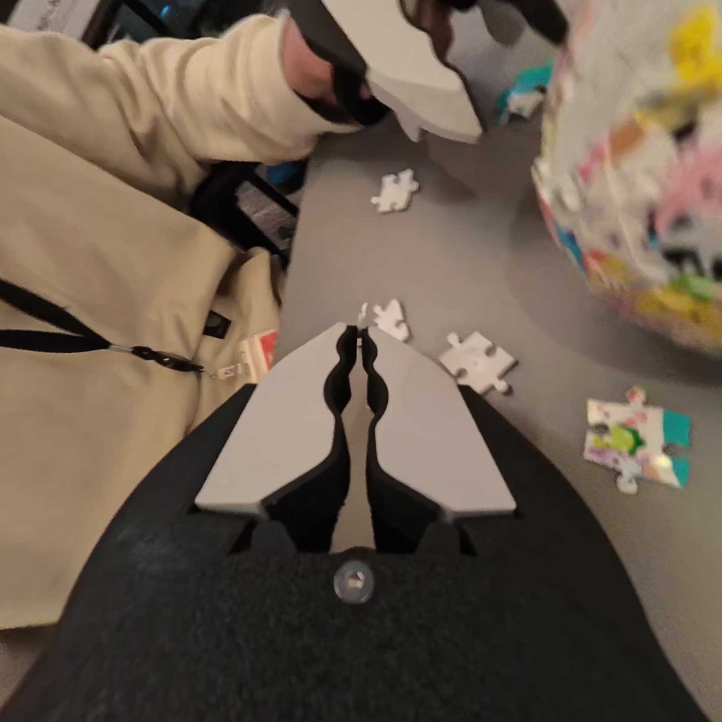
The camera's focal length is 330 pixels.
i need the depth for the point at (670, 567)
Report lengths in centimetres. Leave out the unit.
11.1

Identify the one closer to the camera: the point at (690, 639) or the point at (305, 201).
point at (690, 639)

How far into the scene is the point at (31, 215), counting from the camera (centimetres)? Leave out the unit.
27.5

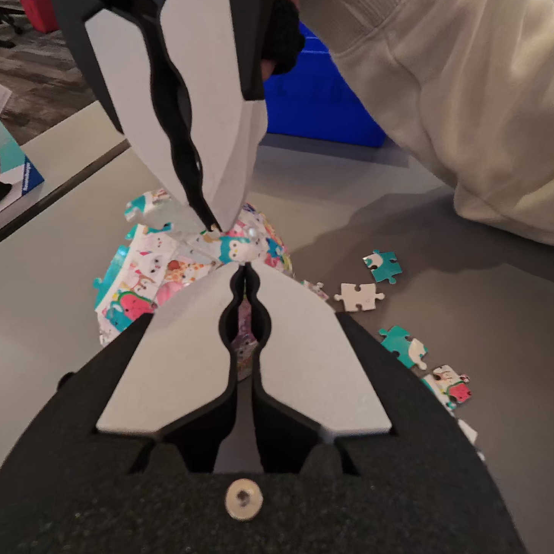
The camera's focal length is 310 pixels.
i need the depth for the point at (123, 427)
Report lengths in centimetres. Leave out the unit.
6.0

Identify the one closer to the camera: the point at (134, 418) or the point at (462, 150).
point at (134, 418)

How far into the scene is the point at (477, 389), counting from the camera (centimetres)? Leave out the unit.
22.4

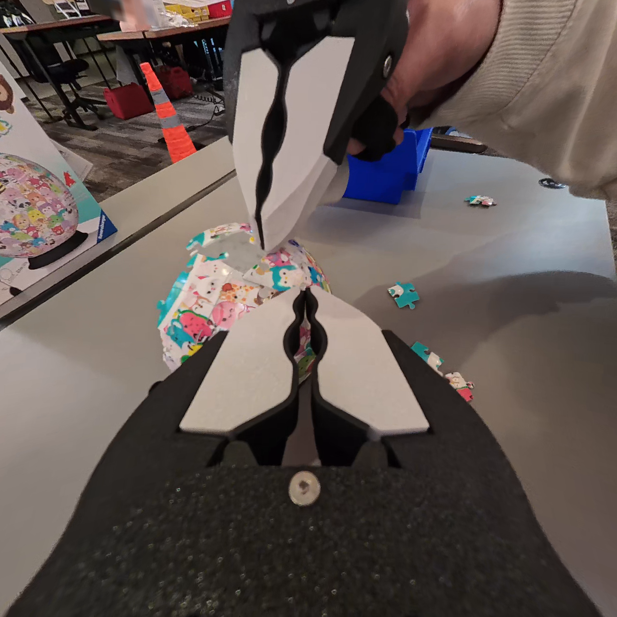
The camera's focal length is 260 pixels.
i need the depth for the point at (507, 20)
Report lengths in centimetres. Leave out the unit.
13.4

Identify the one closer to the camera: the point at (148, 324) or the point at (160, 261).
point at (148, 324)

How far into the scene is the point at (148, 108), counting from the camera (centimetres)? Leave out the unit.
344.1

